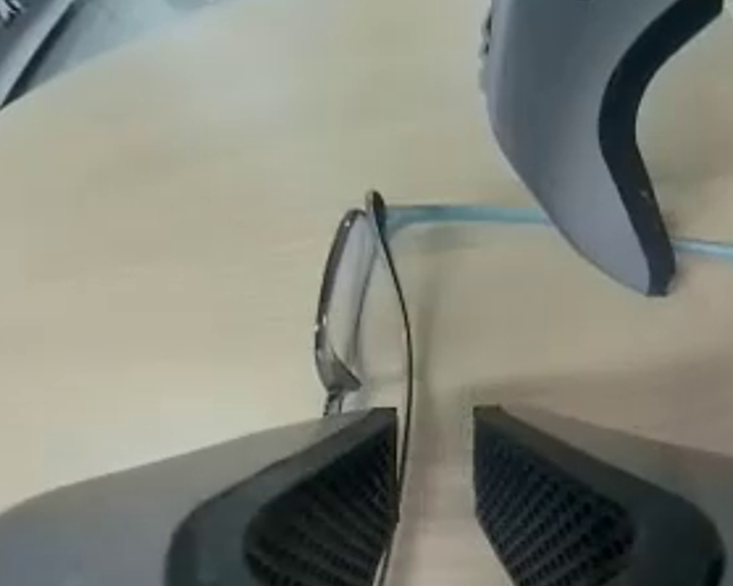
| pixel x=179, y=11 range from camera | 184.5cm |
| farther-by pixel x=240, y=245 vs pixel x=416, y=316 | 3.9cm |
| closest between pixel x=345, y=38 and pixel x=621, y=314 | pixel x=621, y=314 |
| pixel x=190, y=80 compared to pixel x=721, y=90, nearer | pixel x=721, y=90 |
